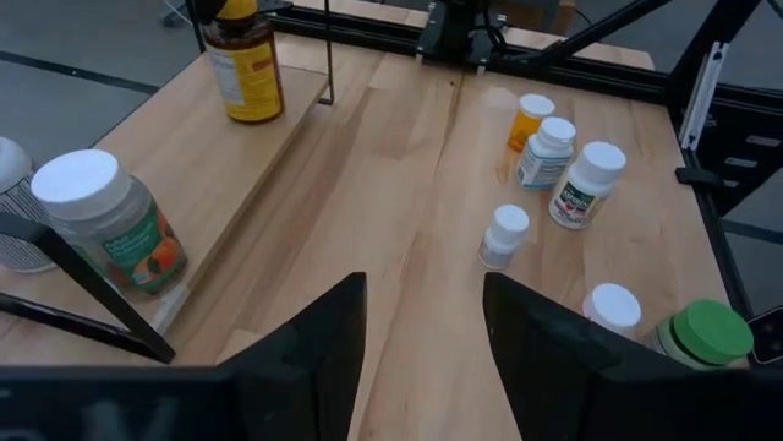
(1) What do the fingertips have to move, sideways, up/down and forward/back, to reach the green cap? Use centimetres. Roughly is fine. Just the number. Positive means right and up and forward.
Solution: [22, -12, 15]
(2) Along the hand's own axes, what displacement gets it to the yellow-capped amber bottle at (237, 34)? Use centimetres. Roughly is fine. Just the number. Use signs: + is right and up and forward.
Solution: [-17, 10, 35]
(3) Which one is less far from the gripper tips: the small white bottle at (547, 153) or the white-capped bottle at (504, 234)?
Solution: white-capped bottle
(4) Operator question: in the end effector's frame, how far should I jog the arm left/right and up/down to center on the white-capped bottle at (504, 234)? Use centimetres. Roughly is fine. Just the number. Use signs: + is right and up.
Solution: [10, -8]
